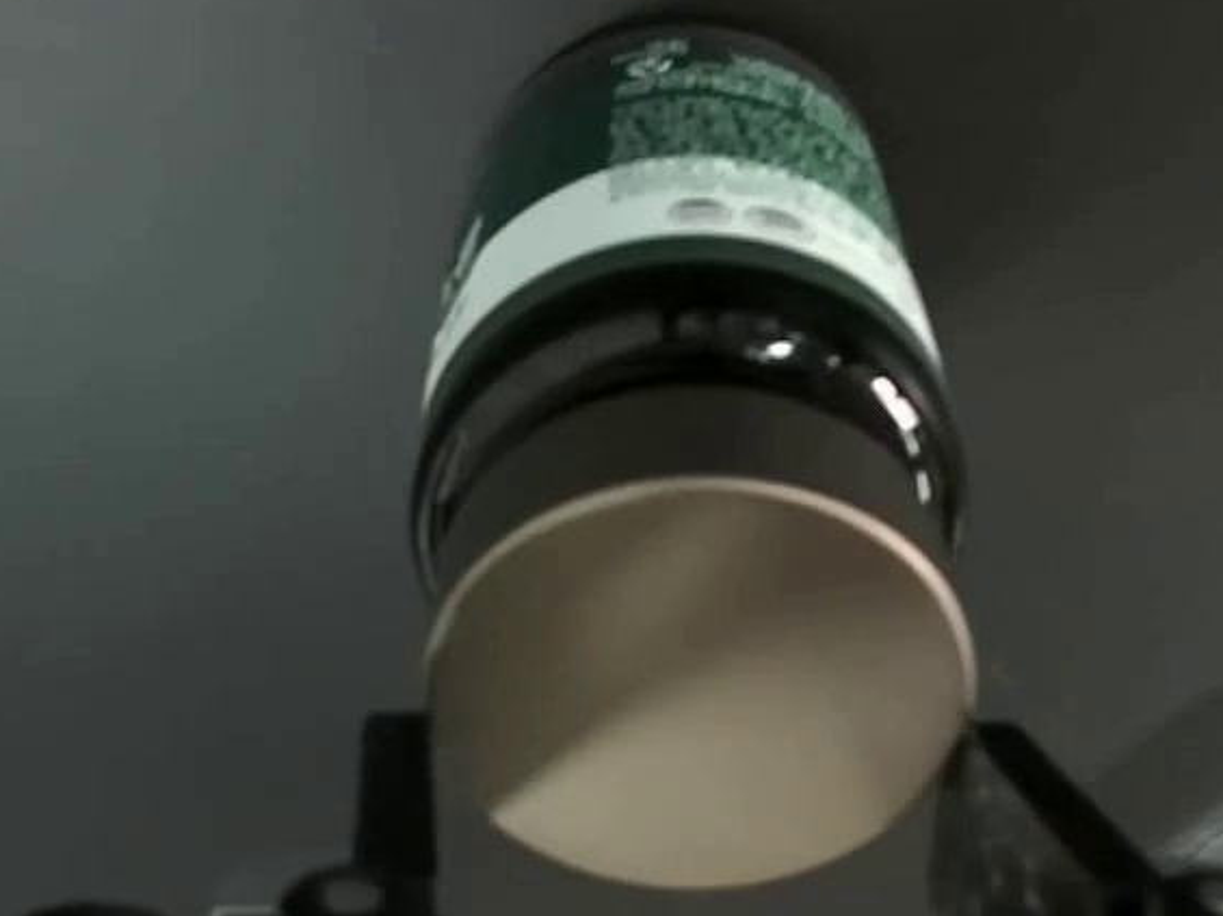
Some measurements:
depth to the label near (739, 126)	196 mm.
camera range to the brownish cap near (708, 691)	158 mm.
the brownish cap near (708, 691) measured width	52 mm.
